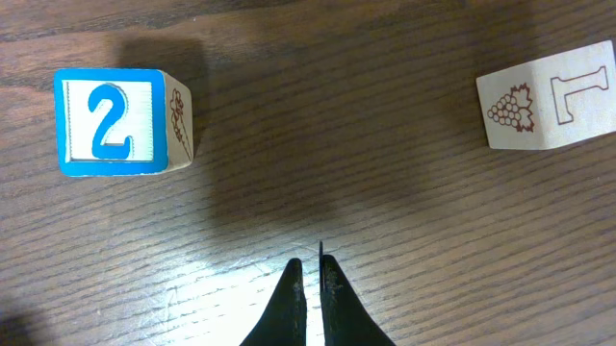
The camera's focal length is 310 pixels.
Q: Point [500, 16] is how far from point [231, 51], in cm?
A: 11
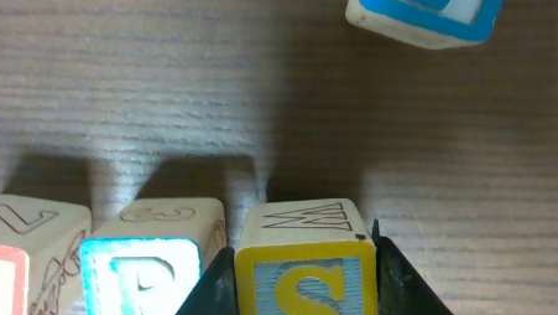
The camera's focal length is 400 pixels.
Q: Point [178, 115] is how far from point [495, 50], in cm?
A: 9
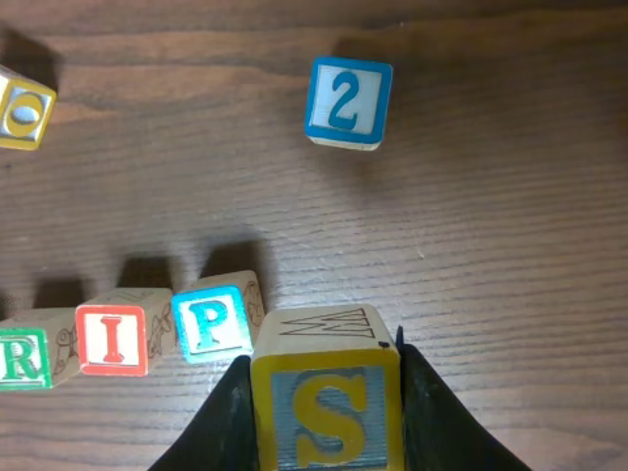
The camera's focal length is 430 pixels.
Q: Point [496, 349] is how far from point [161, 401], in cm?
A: 16
